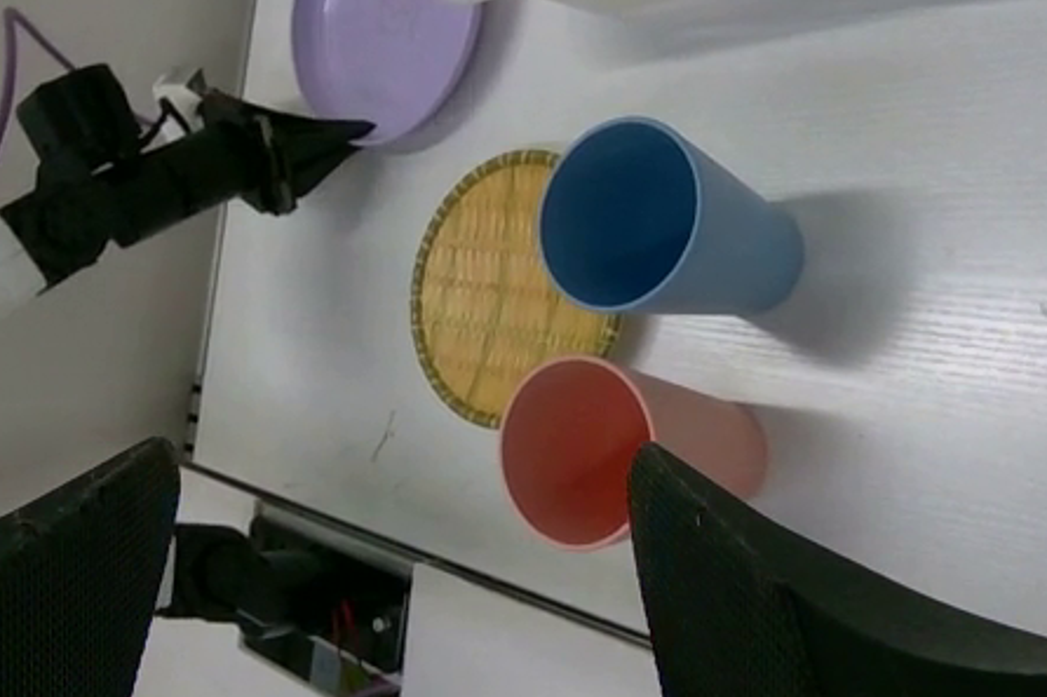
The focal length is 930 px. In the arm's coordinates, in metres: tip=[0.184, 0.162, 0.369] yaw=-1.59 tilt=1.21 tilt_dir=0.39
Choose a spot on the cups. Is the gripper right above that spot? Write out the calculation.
Cups: pixel (663, 233)
Where the gripper would land: (1033, 476)
Gap right in the picture ≈ -0.137 m
Gap up in the picture ≈ 0.122 m
Picture right, in the arm's axes = (cos(yaw), sin(yaw)) = (cos(-1.59), sin(-1.59)) = (-0.019, -1.000)
Picture up, in the arm's axes = (-sin(yaw), cos(yaw)) = (1.000, -0.019)
Move = gap right * picture right + gap up * picture up = -0.137 * (-0.019, -1.000) + 0.122 * (1.000, -0.019) = (0.125, 0.135) m
New position = tip + move = (0.184, 0.162) + (0.125, 0.135) = (0.309, 0.297) m
Distance to move = sqrt(0.125^2 + 0.135^2) = 0.184 m
Lined up (within 0.02 m)? 0.184 >= 0.02, so no
